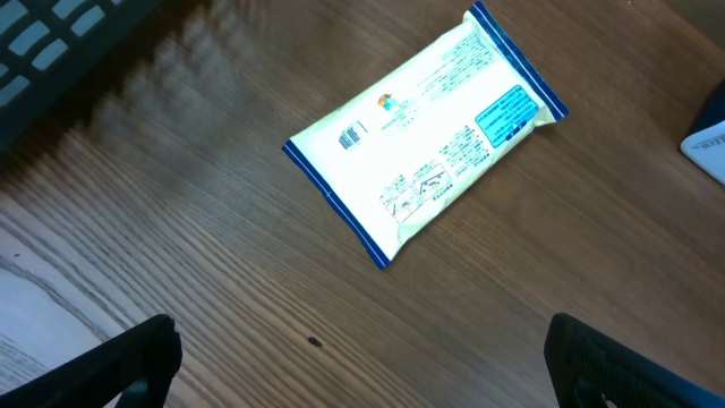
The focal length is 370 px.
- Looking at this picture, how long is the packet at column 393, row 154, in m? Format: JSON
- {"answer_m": 0.233}
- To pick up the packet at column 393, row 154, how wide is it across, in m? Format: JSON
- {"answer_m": 0.123}
